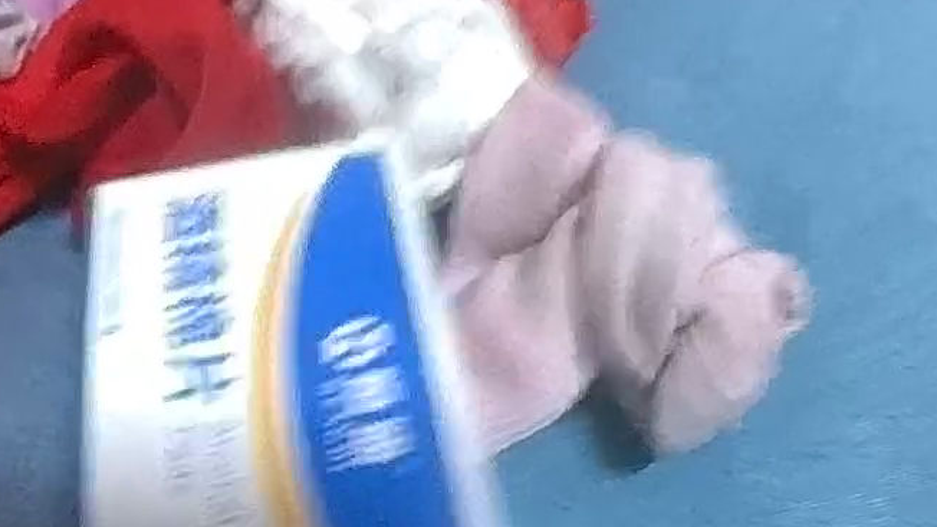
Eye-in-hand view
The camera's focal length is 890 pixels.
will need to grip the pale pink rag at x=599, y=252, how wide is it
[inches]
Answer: 2.2
